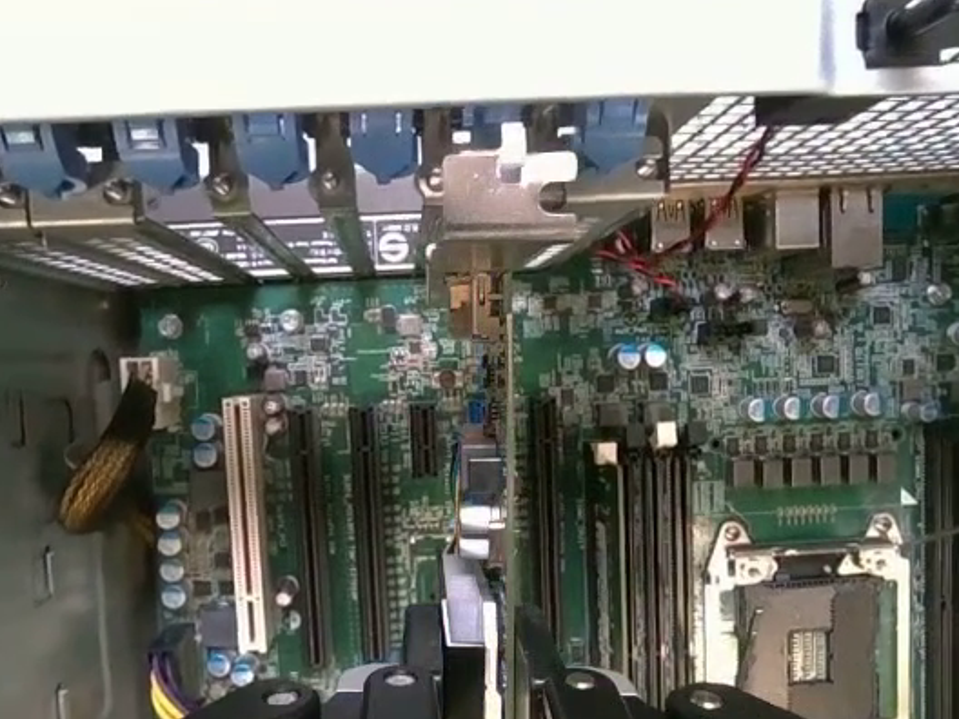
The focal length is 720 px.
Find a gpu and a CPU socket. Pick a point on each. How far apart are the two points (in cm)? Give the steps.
Gpu: at (482, 509), depth ≈ 14.5 cm
CPU socket: at (803, 636), depth ≈ 25.6 cm
Difference across the image ≈ 14.0 cm
Depth difference = 25.6 − 14.5 = 11.1 cm
Straight-line distance = √(difference across the image² + depth difference²) = √(14.0² + 11.1²) = 17.9 cm
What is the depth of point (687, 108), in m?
0.133
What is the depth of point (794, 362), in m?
0.250
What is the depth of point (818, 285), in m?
0.249
